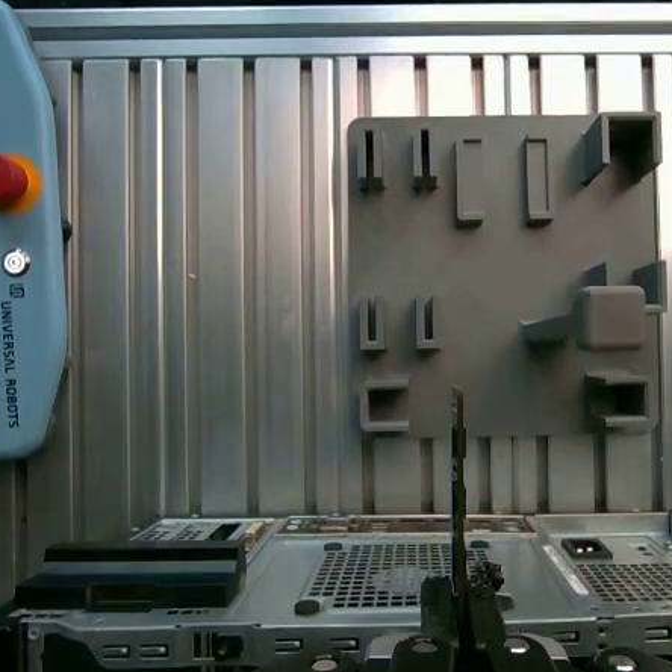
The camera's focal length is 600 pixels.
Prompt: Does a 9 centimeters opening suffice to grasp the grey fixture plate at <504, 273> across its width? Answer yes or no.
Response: No

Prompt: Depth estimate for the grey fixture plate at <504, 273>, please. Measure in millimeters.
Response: About 403 millimeters from the camera.

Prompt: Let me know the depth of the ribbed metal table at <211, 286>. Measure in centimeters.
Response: Maybe 40.6 centimeters.

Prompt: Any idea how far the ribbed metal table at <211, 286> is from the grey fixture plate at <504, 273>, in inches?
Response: Looks like 7.8 inches.

